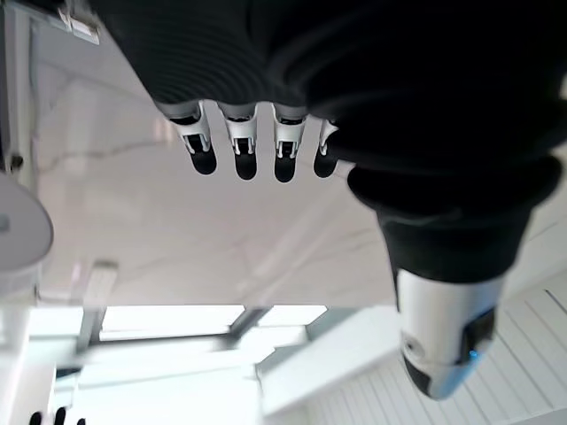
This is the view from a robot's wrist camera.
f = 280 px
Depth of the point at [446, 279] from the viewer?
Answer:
Roughly 0.073 m from the viewpoint.
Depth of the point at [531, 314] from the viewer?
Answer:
Roughly 1.546 m from the viewpoint.
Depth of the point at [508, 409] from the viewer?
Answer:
Roughly 1.566 m from the viewpoint.
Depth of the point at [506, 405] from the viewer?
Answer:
Roughly 1.578 m from the viewpoint.
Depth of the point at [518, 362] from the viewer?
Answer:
Roughly 1.558 m from the viewpoint.
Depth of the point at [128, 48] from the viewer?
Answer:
Roughly 0.070 m from the viewpoint.
